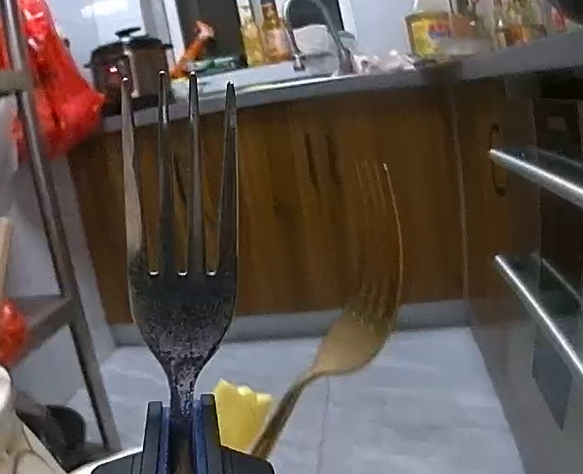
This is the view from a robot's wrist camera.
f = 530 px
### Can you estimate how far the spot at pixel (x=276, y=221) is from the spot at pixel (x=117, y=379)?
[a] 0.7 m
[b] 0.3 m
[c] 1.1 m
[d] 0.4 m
a

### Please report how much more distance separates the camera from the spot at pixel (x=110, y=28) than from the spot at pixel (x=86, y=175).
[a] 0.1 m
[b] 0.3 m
b

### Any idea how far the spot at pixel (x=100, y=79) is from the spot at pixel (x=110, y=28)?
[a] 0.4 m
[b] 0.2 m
a

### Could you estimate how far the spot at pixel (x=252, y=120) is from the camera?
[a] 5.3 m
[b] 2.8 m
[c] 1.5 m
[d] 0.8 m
c

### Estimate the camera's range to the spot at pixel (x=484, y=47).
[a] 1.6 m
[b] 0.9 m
a

